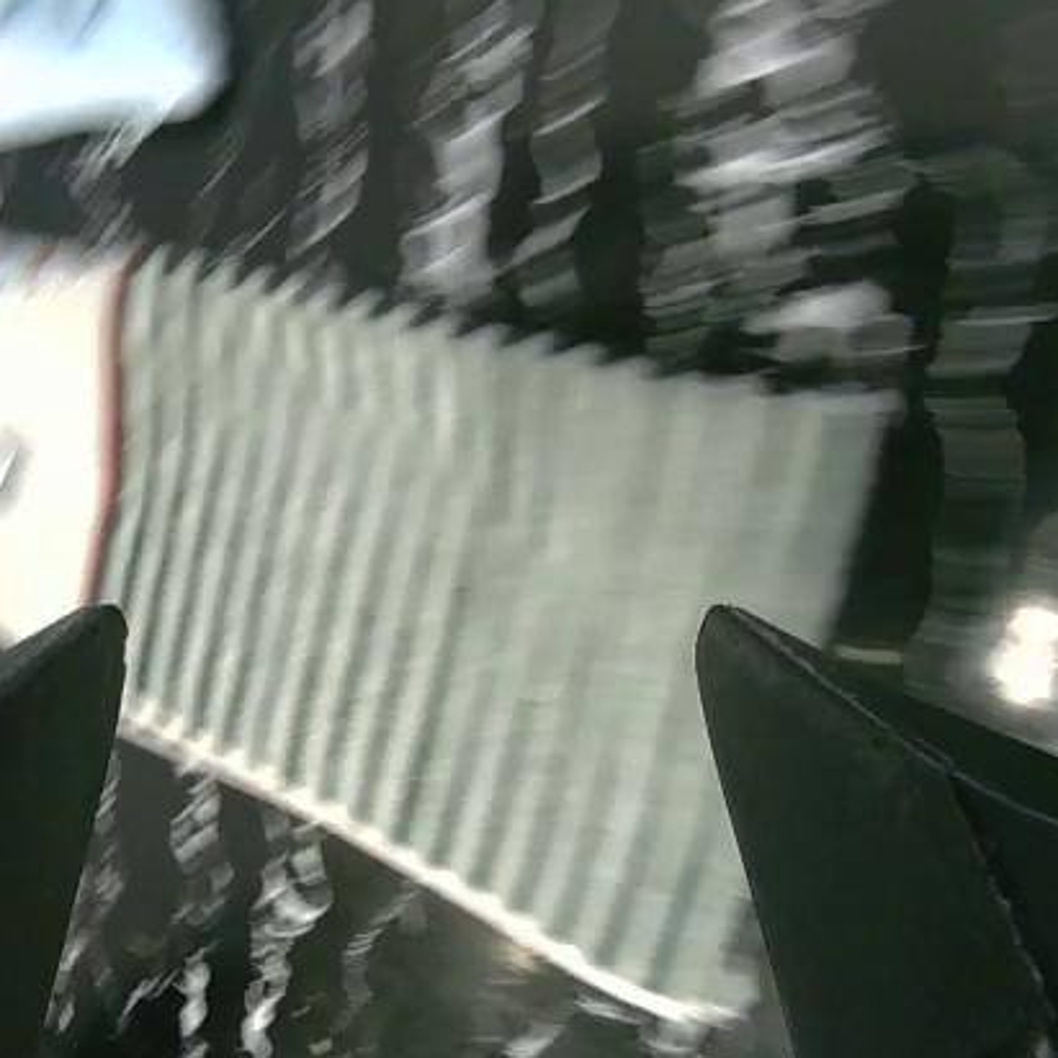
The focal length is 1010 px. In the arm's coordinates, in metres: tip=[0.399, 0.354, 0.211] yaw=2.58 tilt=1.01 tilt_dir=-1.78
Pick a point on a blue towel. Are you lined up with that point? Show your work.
Blue towel: at (88, 3)
Going straight down, the gripper lands at: (706, 587)
Gap right in the image ≈ -0.236 m
Gap up in the image ≈ 0.238 m
Image right, in the arm's axes = (cos(yaw), sin(yaw)) = (cos(2.58), sin(2.58)) = (-0.846, 0.533)
Image up, in the arm's axes = (-sin(yaw), cos(yaw)) = (-0.533, -0.846)
Move = gap right × image right + gap up × image up = -0.236 × (-0.846, 0.533) + 0.238 × (-0.533, -0.846) = (0.073, -0.327) m
New position = tip + move = (0.399, 0.354) + (0.073, -0.327) = (0.472, 0.027) m
Distance to move = √(0.073² + (-0.327)²) = 0.335 m
Lined up (within 0.02 m)? 0.335 ≥ 0.02, so no
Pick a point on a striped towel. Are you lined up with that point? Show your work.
Striped towel: at (462, 647)
Going straight down, the gripper lands at: (706, 587)
Gap right in the image ≈ -0.086 m
Gap up in the image ≈ -0.021 m
Image right, in the arm's axes = (cos(yaw), sin(yaw)) = (cos(2.58), sin(2.58)) = (-0.846, 0.533)
Image up, in the arm's axes = (-sin(yaw), cos(yaw)) = (-0.533, -0.846)
Move = gap right × image right + gap up × image up = -0.086 × (-0.846, 0.533) + (-0.021) × (-0.533, -0.846) = (0.084, -0.028) m
New position = tip + move = (0.399, 0.354) + (0.084, -0.028) = (0.483, 0.326) m
Distance to move = √(0.084² + (-0.028)²) = 0.089 m
Lined up (within 0.02 m)? 0.089 ≥ 0.02, so no
